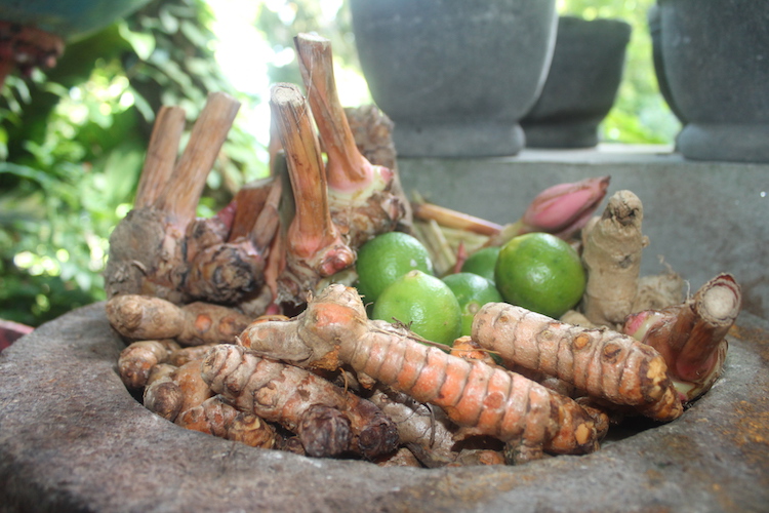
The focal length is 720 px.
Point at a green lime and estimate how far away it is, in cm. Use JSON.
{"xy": [540, 274], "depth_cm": 33.5}
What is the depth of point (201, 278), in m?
0.34
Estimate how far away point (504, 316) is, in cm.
28.5
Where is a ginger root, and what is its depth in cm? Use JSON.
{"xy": [613, 260], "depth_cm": 33.5}
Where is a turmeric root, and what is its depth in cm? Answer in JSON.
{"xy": [434, 377], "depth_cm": 25.9}
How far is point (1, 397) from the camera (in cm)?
27.1
